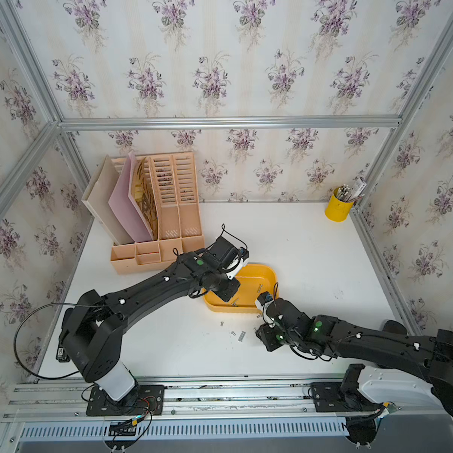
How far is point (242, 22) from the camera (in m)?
0.776
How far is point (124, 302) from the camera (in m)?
0.469
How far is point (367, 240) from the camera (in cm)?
113.7
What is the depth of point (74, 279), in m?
0.994
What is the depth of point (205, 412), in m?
0.735
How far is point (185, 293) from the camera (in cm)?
57.2
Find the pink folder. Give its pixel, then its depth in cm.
(137, 230), 97.4 cm
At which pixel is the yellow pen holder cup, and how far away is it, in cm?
(337, 209), 111.5 cm
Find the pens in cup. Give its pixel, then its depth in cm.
(351, 194), 109.3 cm
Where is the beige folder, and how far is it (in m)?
(98, 195), 0.848 m
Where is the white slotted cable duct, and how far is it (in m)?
(26, 435), 0.701 m
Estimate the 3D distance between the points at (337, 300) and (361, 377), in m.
0.325
